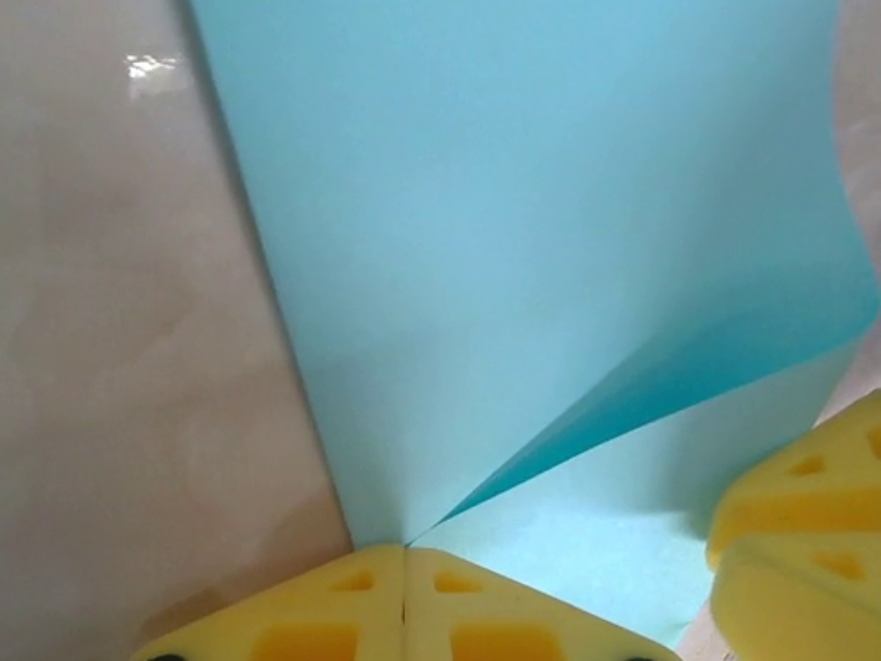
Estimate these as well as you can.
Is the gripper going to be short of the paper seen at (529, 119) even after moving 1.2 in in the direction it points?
Nope

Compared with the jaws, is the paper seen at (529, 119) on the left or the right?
right

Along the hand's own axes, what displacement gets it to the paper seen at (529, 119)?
Right 0.6 in, up 2.3 in, forward 0.6 in

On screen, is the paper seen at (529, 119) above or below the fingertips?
Above

